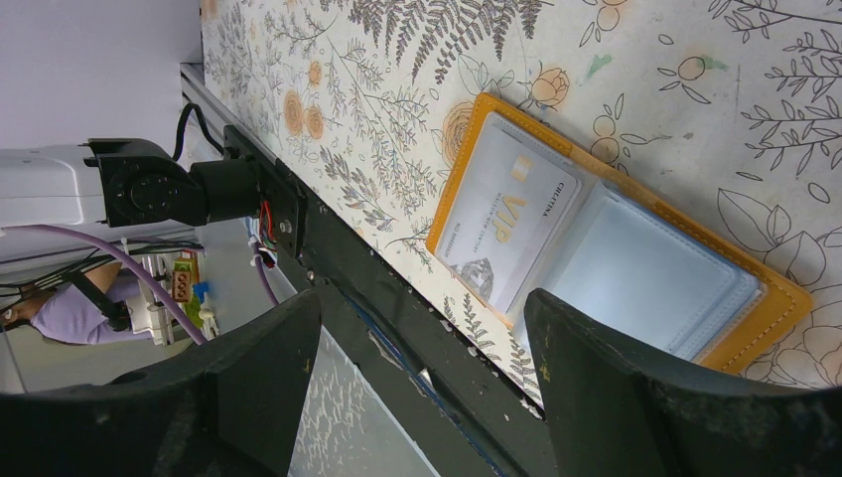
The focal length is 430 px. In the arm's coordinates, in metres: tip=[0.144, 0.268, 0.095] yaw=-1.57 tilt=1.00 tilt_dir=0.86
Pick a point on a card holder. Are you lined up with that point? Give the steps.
Card holder: pixel (738, 305)
Spot straight below the gripper: (552, 251)
Offset right in the image ≈ 0.073 m
Offset up in the image ≈ -0.002 m
Image right, in the arm's axes = (cos(yaw), sin(yaw)) = (cos(-1.57), sin(-1.57)) = (0.001, -1.000)
Image up, in the arm's axes = (-sin(yaw), cos(yaw)) = (1.000, 0.001)
Move = offset right * image right + offset up * image up = 0.073 * (0.001, -1.000) + (-0.002) * (1.000, 0.001) = (-0.002, -0.073) m
Goal = tip + move = (0.144, 0.268) + (-0.002, -0.073) = (0.142, 0.195) m
Distance to move = sqrt((-0.002)^2 + (-0.073)^2) = 0.073 m
Lined up (within 0.02 m)? 0.073 >= 0.02, so no
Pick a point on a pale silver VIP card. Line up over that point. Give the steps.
Pale silver VIP card: pixel (515, 194)
Spot straight below the gripper: (552, 251)
Offset right in the image ≈ -0.022 m
Offset up in the image ≈ 0.024 m
Image right, in the arm's axes = (cos(yaw), sin(yaw)) = (cos(-1.57), sin(-1.57)) = (0.001, -1.000)
Image up, in the arm's axes = (-sin(yaw), cos(yaw)) = (1.000, 0.001)
Move = offset right * image right + offset up * image up = -0.022 * (0.001, -1.000) + 0.024 * (1.000, 0.001) = (0.024, 0.022) m
Goal = tip + move = (0.144, 0.268) + (0.024, 0.022) = (0.168, 0.290) m
Distance to move = sqrt(0.024^2 + 0.022^2) = 0.033 m
Lined up already (within 0.02 m)? 0.033 >= 0.02, so no
